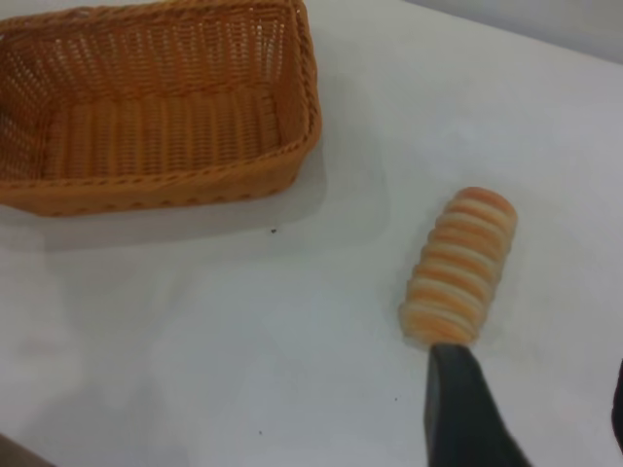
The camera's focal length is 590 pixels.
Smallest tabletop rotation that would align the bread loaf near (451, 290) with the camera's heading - 28 degrees
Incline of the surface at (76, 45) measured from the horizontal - 86 degrees
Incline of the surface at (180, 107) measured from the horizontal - 1 degree
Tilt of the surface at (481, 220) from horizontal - 4 degrees
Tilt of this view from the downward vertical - 31 degrees
